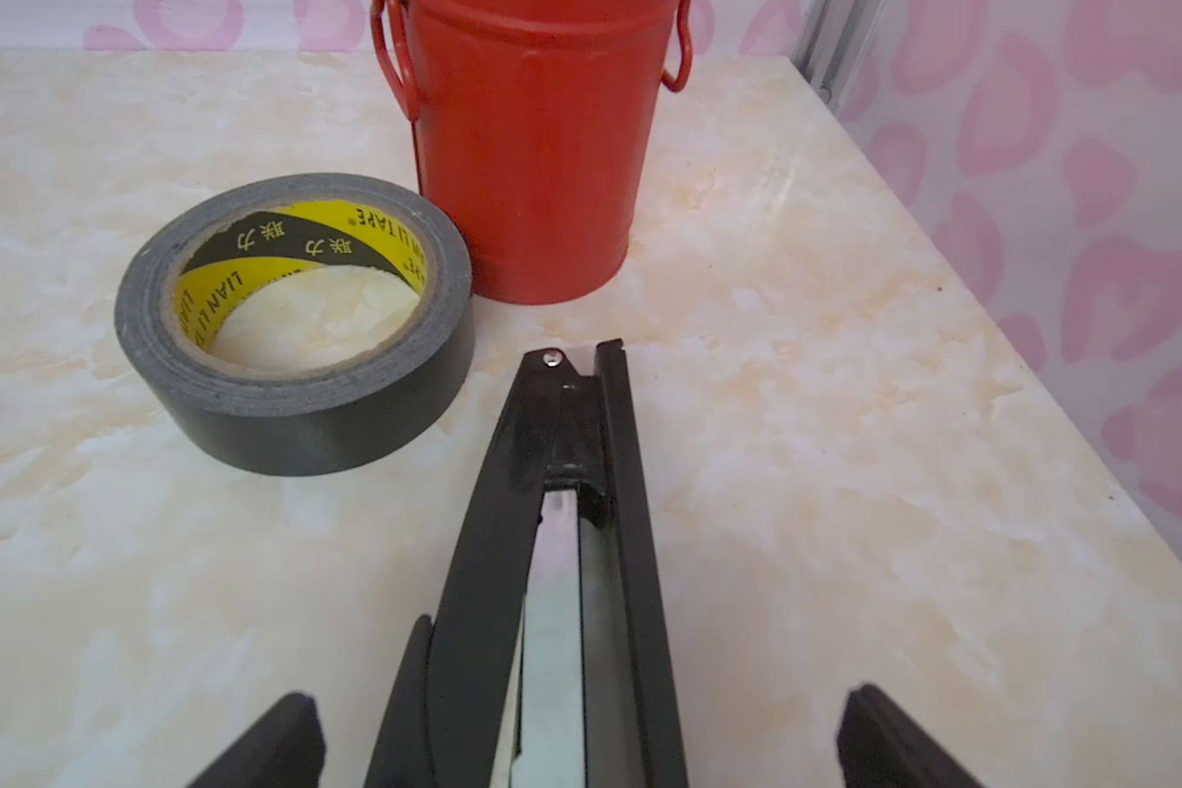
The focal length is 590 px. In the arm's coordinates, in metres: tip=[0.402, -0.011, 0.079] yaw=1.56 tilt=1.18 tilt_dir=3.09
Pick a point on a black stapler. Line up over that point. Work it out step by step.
Black stapler: at (572, 500)
Spot straight below the gripper: (557, 775)
Offset right in the picture ≈ 0.003 m
Offset up in the picture ≈ 0.060 m
Picture right, in the arm's axes = (cos(yaw), sin(yaw)) = (cos(1.56), sin(1.56)) = (0.011, 1.000)
Picture up, in the arm's axes = (-sin(yaw), cos(yaw)) = (-1.000, 0.011)
Move = offset right × picture right + offset up × picture up = 0.003 × (0.011, 1.000) + 0.060 × (-1.000, 0.011) = (-0.060, 0.004) m
Goal = tip + move = (0.402, -0.011) + (-0.060, 0.004) = (0.342, -0.007) m
Length of the move = √((-0.060)² + 0.004²) = 0.060 m
Already lined up (within 0.02 m)? 0.060 ≥ 0.02, so no
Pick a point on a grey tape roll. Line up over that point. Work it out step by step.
Grey tape roll: at (285, 420)
Spot straight below the gripper: (557, 775)
Offset right in the picture ≈ -0.077 m
Offset up in the picture ≈ 0.075 m
Picture right, in the arm's axes = (cos(yaw), sin(yaw)) = (cos(1.56), sin(1.56)) = (0.011, 1.000)
Picture up, in the arm's axes = (-sin(yaw), cos(yaw)) = (-1.000, 0.011)
Move = offset right × picture right + offset up × picture up = -0.077 × (0.011, 1.000) + 0.075 × (-1.000, 0.011) = (-0.076, -0.076) m
Goal = tip + move = (0.402, -0.011) + (-0.076, -0.076) = (0.326, -0.087) m
Length of the move = √((-0.076)² + (-0.076)²) = 0.107 m
Already lined up (within 0.02 m)? 0.107 ≥ 0.02, so no
